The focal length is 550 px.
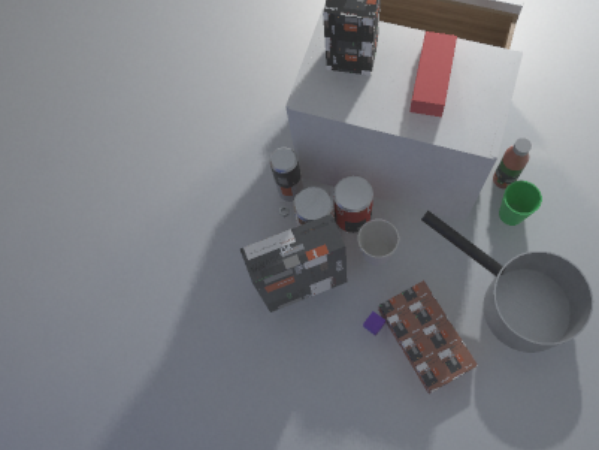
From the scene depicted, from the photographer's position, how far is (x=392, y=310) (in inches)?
39.49

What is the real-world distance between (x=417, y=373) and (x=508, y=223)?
0.353 metres

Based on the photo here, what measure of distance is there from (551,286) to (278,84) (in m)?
0.720

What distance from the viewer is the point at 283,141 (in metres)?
1.207

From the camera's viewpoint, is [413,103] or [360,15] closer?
[360,15]

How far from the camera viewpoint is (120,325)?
42.65 inches

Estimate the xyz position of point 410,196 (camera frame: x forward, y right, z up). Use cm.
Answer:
(108.3, 21.8, 5.5)

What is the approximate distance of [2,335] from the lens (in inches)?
43.20

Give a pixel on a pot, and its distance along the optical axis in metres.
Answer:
(529,295), 1.026 metres

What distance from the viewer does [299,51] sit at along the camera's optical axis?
50.88 inches

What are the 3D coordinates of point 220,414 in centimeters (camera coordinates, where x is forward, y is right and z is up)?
(99.9, -14.6, -35.0)

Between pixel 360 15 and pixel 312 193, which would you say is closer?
pixel 360 15

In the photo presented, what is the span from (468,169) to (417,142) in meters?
0.102

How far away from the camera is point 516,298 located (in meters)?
1.026

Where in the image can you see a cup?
(520, 201)

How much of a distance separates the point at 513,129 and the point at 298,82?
50.2 cm

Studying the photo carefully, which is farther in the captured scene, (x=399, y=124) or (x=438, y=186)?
(x=438, y=186)

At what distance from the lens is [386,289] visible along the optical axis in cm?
106.1

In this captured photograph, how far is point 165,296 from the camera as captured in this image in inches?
43.19

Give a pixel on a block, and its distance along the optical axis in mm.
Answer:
[433, 74], 902 mm

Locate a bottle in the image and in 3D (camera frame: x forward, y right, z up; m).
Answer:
(513, 163), at (1.031, 0.402, 0.115)
